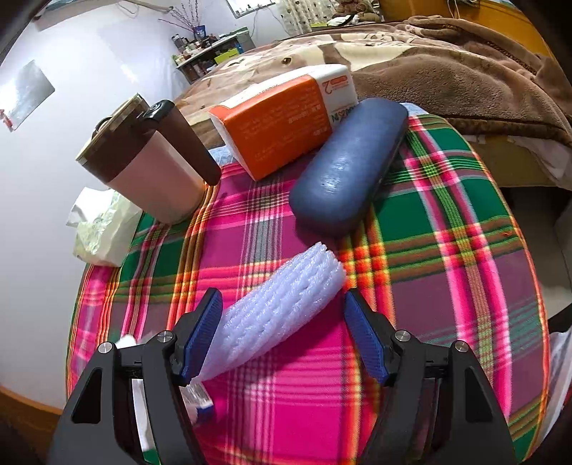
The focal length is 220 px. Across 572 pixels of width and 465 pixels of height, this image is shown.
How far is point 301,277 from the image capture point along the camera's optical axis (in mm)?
110

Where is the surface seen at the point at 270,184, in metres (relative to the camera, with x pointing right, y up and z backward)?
(-0.009, 0.047, -0.189)

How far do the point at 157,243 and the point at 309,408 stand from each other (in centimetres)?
21.3

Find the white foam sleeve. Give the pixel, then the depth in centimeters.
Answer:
(282,308), 10.6 centimeters

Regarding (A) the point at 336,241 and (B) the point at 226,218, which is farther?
(B) the point at 226,218

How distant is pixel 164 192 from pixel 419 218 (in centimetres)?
21.4

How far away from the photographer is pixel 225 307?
0.476ft

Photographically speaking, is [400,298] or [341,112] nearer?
[400,298]

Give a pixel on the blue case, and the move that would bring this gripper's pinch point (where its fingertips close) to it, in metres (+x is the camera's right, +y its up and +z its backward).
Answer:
(347, 161), offset (0.045, 0.088, -0.010)

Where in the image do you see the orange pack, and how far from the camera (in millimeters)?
[282, 125], 162 millimeters

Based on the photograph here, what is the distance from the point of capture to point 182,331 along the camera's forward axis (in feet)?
0.248

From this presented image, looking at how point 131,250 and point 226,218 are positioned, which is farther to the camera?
point 131,250

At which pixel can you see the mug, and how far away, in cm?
(150, 168), 16.2 cm

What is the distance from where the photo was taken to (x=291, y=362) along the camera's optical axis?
4.35 inches

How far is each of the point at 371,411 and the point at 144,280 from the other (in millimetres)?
225

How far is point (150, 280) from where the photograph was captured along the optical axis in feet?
0.627

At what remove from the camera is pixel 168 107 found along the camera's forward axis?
0.127 m

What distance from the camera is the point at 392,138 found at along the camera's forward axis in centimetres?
14.1

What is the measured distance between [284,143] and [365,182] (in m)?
0.080

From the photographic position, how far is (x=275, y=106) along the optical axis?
0.150m

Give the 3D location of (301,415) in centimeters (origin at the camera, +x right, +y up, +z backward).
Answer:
(1.2, -9.7, -9.1)
